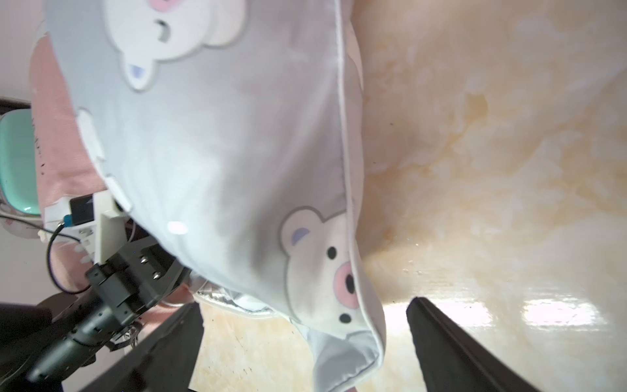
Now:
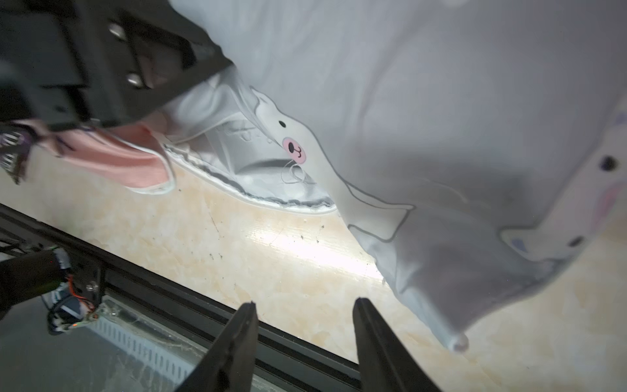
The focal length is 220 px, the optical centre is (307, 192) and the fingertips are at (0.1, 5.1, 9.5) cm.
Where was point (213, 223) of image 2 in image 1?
[237, 340]
